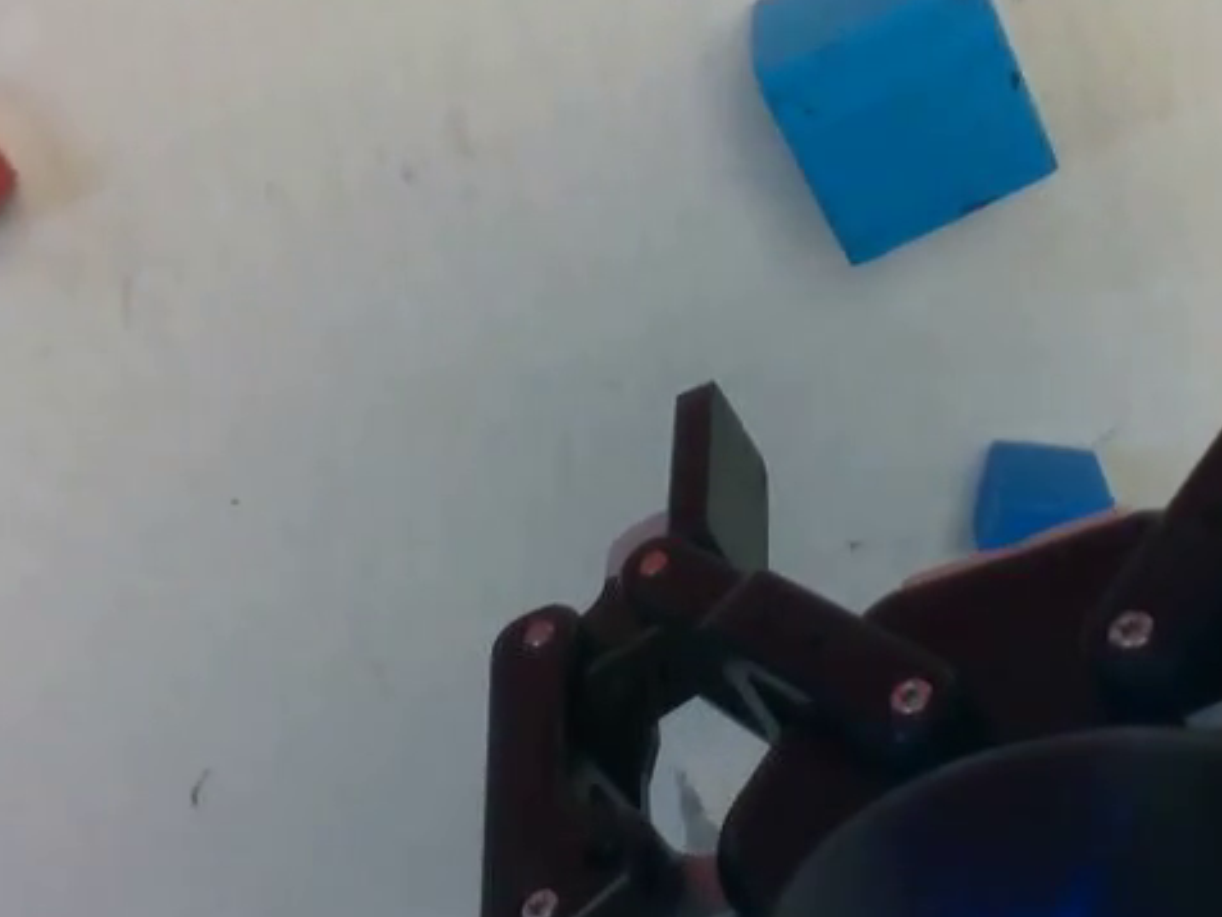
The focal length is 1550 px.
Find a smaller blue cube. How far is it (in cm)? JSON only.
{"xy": [1043, 495], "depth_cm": 40.8}
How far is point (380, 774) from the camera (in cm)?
49.7
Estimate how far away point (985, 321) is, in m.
0.409
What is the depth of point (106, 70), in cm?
36.6
